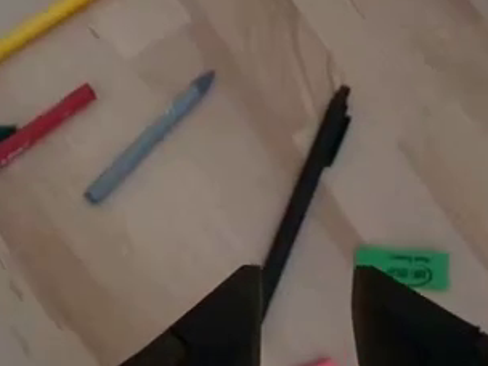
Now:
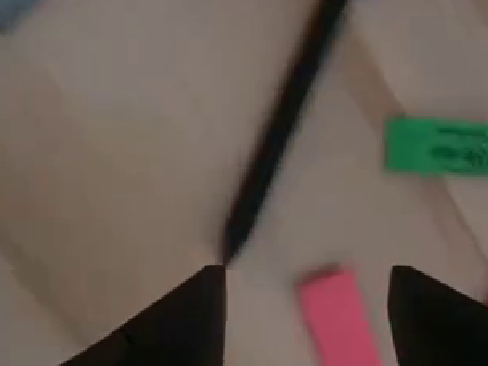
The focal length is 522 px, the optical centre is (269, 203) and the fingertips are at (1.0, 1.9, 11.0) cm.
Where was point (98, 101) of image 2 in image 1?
[158, 247]
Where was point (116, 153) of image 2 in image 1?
[168, 280]
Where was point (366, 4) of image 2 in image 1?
[334, 173]
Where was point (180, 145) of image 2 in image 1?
[210, 273]
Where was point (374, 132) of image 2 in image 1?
[346, 259]
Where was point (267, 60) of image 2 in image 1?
[267, 214]
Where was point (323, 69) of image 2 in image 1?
[307, 219]
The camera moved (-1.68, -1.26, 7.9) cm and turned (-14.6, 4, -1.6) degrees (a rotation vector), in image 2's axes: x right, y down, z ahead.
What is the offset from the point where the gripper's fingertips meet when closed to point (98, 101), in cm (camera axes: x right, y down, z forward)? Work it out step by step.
Same point in image 1: (158, 247)
Lens distortion: small
Corrected for the turn = (158, 247) rotated by (14.6, -4, 1.6) degrees = (118, 109)
Shift in x = 118 - 98 = 20 px
Pixels from centre = 118 - 269 = -151 px
Depth = (focal length * move right - pixels from centre * move ahead) / shift = (522 * (-1.68) - (-151) * 7.9) / 20 = (-876.96 - (-1192.9)) / 20 = 315.94 / 20 = 15.8 cm
Right of the camera = (x - centre x) * depth / focal length = (98 - 269) * 15.8 / 522 = -5.2 cm
Down from the camera = (y - centre y) * depth / focal length = (101 - 203) * 15.8 / 522 = -3.1 cm
From the fingertips = (right, down, depth) - fingertips = (-5.2, -3.1, 15.8) - (1.0, 1.9, 11.0) = (-6.2, -5.0, 4.8) cm
If I closed now, would that point be between the fingertips? no
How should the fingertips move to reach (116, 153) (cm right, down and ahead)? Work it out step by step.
Same point in image 1: (168, 280)
Lens distortion: small
Corrected for the turn = (168, 280) rotated by (14.6, -4, 1.6) degrees = (130, 143)
Shift in x = 130 - 116 = 14 px
Pixels from centre = 130 - 269 = -139 px
Depth = (focal length * move right - pixels from centre * move ahead) / shift = (522 * (-1.68) - (-139) * 7.9) / 14 = (-876.96 - (-1098.1)) / 14 = 221.14 / 14 = 15.8 cm
Right of the camera = (x - centre x) * depth / focal length = (116 - 269) * 15.8 / 522 = -4.6 cm
Down from the camera = (y - centre y) * depth / focal length = (153 - 203) * 15.8 / 522 = -1.5 cm
From the fingertips = (right, down, depth) - fingertips = (-4.6, -1.5, 15.8) - (1.0, 1.9, 11.0) = (-5.6, -3.4, 4.8) cm
If I closed now, would that point be between the fingertips? no
